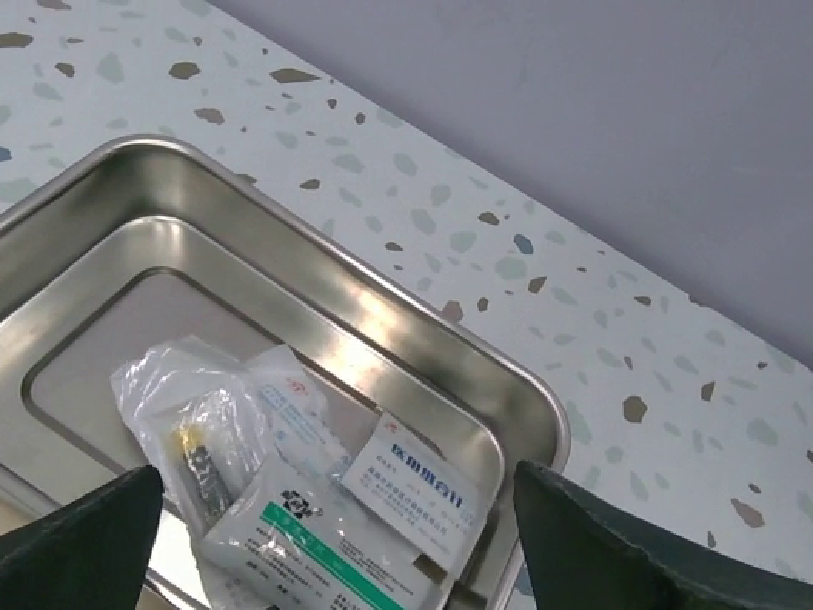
So how long's the white packet at column 411, row 482 in cm?

6.6 cm

what's the real distance the steel tray at column 56, row 202 to the larger packet at column 333, row 542
Measure in cm.

17.8 cm

